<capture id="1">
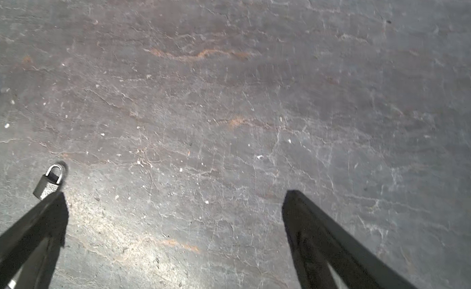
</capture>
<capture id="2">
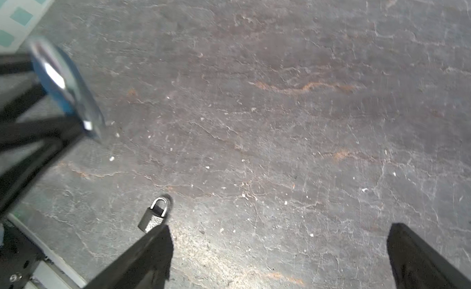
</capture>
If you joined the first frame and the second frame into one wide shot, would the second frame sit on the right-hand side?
No.
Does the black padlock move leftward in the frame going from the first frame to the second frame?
No.
